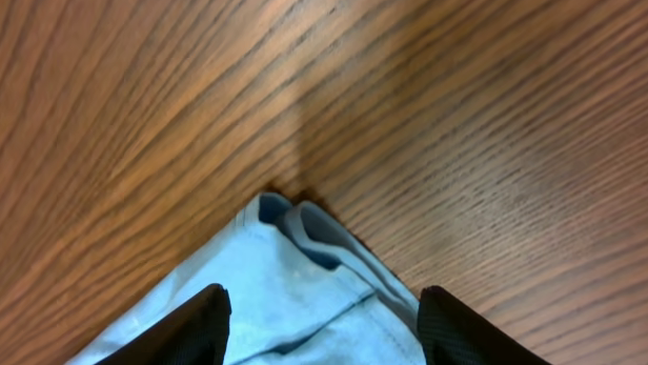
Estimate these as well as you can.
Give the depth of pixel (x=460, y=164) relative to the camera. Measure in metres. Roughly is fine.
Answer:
It's about 0.14 m away.
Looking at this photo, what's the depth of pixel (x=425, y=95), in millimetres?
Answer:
Somewhere near 127 mm.
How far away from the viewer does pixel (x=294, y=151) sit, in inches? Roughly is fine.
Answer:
6 in or so.
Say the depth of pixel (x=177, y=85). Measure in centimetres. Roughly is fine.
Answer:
Maybe 14 cm.
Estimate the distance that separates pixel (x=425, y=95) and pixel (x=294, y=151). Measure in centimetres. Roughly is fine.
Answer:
6 cm or so.
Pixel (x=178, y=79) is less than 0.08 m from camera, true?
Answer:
Nope
